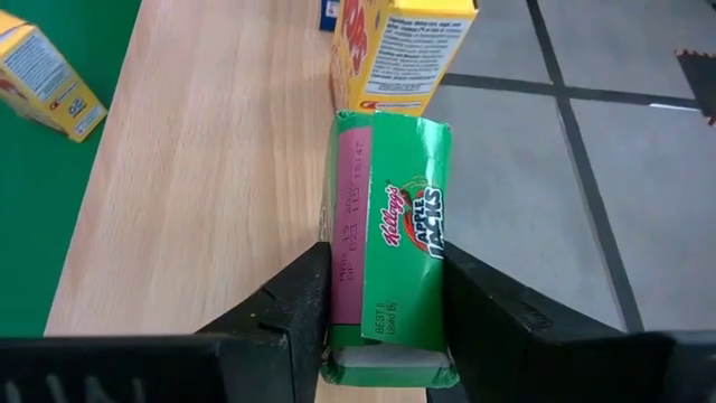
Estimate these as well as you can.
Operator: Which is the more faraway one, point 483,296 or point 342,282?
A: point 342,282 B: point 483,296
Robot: A
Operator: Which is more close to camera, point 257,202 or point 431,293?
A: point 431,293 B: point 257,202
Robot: A
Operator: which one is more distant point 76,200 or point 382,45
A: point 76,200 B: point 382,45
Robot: A
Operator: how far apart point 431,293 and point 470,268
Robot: 1.3 centimeters.
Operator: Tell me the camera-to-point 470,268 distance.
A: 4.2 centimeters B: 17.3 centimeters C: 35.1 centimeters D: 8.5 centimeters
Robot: D
